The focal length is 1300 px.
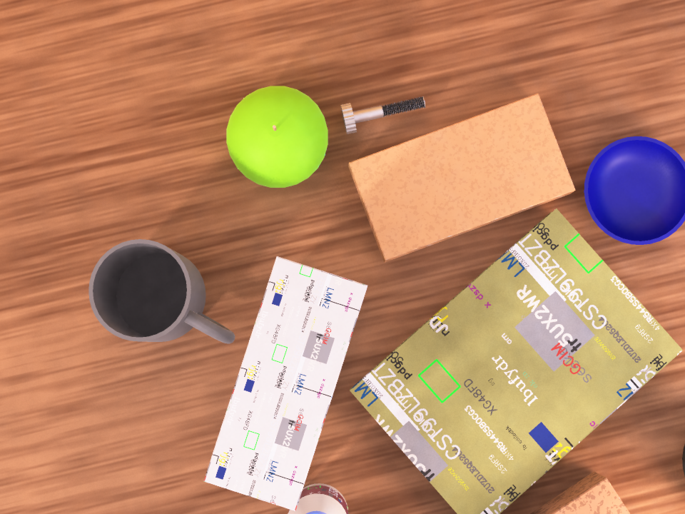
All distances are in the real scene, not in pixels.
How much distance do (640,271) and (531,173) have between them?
121 mm

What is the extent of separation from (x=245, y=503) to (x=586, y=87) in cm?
43.1

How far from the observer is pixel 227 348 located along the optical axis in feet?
3.410

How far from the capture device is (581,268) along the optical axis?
3.339 feet

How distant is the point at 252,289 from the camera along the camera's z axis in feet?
3.420

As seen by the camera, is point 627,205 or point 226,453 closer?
point 226,453

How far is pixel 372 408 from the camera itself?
1.010 m

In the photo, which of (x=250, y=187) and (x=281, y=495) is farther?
(x=250, y=187)

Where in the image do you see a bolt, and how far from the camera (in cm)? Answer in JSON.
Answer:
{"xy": [377, 112], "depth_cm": 103.5}

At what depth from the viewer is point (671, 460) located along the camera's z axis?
1033 mm

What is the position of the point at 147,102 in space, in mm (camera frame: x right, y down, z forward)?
(-158, -125, 1053)

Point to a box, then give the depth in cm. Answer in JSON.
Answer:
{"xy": [285, 383], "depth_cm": 84.0}

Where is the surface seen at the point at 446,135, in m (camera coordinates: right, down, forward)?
(0.082, -0.096, 1.023)

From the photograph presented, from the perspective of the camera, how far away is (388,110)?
3.403 feet

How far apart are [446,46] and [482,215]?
5.73 inches

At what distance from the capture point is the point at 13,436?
103.5 centimetres

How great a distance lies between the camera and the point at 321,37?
1.056 metres

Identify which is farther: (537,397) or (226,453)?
(537,397)
